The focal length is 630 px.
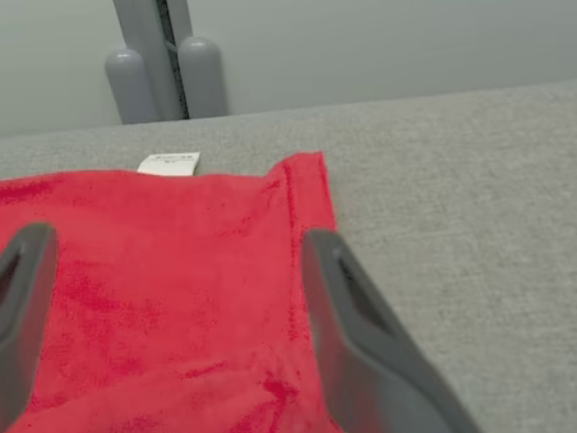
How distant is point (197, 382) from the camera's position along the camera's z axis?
167mm

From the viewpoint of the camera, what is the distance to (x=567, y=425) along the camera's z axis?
0.191 m

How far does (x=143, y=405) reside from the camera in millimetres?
161

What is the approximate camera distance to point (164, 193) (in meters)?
0.261

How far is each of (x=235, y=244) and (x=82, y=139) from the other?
0.442 ft

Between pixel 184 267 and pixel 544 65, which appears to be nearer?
pixel 184 267

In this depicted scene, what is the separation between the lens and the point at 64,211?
25.5 cm

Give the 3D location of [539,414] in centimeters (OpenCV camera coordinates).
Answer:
(7.1, 5.7, 19.4)

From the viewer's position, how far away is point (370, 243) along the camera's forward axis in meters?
0.244

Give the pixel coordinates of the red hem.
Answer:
(304, 293)

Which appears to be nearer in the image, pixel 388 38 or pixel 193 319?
pixel 193 319

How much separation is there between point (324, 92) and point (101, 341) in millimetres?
460

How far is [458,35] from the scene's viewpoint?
1.912 ft

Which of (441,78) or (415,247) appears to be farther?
(441,78)

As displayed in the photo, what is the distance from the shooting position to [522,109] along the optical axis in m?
0.308

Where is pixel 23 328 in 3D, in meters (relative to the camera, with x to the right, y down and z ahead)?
(-0.036, 0.015, 0.080)

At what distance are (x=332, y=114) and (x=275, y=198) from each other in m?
0.090

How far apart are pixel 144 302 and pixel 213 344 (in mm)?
32
